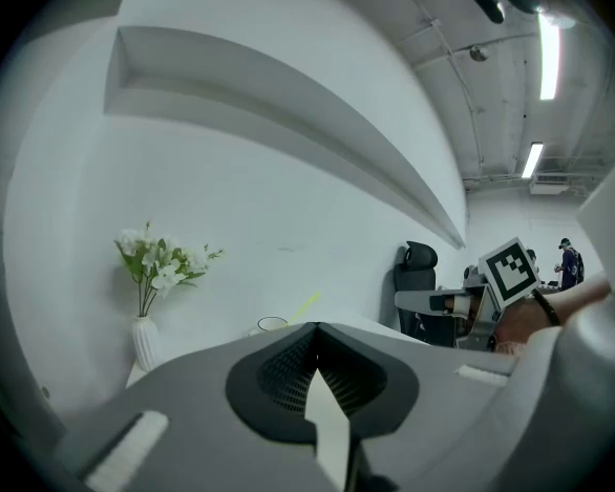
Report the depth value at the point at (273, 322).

The camera is 39.6 centimetres from the point at (273, 322).

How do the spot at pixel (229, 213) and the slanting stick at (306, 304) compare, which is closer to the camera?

Going with the spot at pixel (229, 213).

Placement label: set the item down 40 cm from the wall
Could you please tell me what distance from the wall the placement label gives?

40 cm

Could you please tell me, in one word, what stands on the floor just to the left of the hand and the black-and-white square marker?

Chair

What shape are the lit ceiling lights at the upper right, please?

Long, narrow strips

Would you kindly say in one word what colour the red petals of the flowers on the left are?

White

